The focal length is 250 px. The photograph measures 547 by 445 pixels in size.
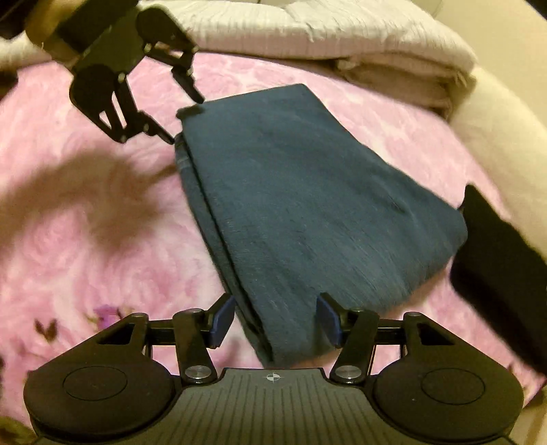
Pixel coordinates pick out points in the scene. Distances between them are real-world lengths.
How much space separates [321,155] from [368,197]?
71 millimetres

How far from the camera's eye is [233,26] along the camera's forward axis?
494mm

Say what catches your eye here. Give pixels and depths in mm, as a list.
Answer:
- blanket (86, 212): 231 mm

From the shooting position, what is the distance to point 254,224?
218 millimetres

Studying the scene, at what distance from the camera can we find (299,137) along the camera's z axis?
284mm

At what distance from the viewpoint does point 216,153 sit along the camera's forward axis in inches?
10.30

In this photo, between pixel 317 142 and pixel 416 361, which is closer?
pixel 416 361

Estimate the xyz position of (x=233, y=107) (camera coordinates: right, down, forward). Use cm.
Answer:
(-4.3, -16.6, 30.6)

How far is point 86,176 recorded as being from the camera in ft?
0.841

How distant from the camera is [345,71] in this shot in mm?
596

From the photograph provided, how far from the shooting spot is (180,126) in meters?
0.336

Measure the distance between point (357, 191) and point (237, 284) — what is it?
15.8 cm

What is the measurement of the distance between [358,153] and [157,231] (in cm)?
23.9

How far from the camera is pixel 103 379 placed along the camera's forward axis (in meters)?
0.046

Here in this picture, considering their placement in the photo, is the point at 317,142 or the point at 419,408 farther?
the point at 317,142

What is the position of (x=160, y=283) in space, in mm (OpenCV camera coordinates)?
(-93, 44, 211)

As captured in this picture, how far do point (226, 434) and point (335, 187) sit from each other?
0.813 feet

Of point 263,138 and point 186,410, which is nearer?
point 186,410
